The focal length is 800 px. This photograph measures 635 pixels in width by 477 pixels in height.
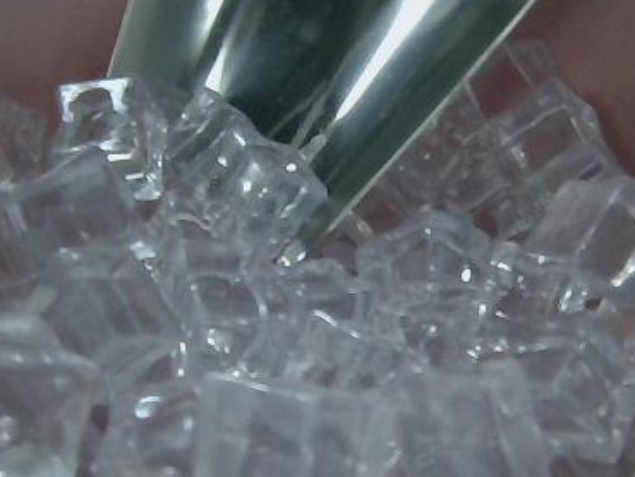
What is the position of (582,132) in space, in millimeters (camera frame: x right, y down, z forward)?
(68, -27, 209)

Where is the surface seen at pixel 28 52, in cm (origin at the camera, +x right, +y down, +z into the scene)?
(-7.4, -4.8, 20.8)

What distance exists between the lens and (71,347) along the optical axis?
0.124m

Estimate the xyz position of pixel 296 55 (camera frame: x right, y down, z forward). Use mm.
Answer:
(-5, -44, 197)

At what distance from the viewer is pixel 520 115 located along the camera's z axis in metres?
0.213

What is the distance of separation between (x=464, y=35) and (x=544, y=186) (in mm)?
46

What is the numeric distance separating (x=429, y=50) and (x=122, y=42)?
8.1cm

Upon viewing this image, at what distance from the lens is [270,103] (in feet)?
0.650

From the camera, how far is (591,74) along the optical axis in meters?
0.225

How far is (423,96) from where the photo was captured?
0.187 m

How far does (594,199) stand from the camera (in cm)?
18.9

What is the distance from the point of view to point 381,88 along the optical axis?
190mm

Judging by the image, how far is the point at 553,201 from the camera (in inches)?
7.72

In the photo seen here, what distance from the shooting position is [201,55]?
0.664ft
